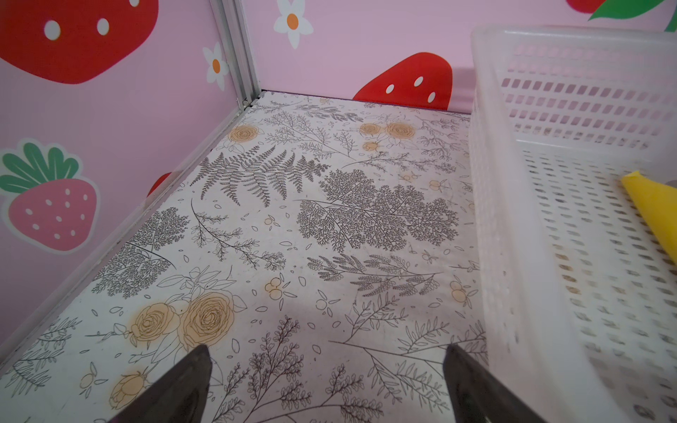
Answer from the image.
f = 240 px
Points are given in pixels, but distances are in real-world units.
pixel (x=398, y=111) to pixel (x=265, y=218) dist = 10.0 inches.
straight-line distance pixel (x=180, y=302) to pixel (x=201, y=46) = 13.8 inches.
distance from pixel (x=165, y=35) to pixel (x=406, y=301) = 15.6 inches.
